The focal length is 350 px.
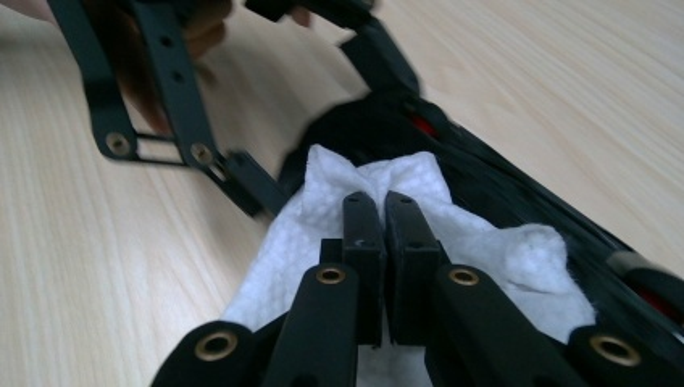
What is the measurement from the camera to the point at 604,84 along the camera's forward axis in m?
0.202

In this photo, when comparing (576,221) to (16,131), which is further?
(16,131)

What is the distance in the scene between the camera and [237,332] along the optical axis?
5.6 centimetres

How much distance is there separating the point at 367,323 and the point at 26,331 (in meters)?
0.129

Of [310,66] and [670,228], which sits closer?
[670,228]

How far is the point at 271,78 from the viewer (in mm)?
196

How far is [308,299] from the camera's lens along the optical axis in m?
0.059

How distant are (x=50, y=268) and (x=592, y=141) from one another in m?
0.252

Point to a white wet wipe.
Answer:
[450,218]

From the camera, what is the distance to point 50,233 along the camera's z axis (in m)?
0.143

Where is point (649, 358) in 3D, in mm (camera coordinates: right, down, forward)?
(44, 24, 50)

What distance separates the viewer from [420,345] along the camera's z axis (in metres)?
0.074

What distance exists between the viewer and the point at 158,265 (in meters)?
0.138

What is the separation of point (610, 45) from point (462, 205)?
197 millimetres

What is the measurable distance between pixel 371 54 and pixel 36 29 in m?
0.214

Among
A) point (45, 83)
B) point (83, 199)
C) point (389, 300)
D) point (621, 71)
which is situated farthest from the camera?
point (621, 71)

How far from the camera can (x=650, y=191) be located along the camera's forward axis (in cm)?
16.4

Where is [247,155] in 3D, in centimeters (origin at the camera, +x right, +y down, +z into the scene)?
(-3.1, -1.2, 11.6)
